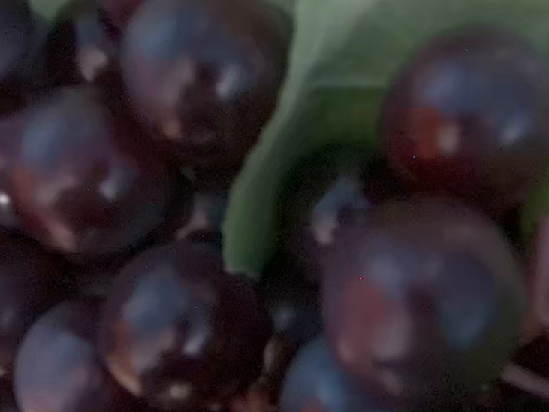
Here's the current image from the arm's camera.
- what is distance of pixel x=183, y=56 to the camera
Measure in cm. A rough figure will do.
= 7
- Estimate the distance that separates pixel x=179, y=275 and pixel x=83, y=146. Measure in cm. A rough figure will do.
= 2
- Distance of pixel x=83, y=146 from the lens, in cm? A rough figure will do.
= 8
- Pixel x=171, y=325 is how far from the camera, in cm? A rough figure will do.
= 7
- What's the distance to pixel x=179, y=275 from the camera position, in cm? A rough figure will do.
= 8
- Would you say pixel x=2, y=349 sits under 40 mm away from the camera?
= No
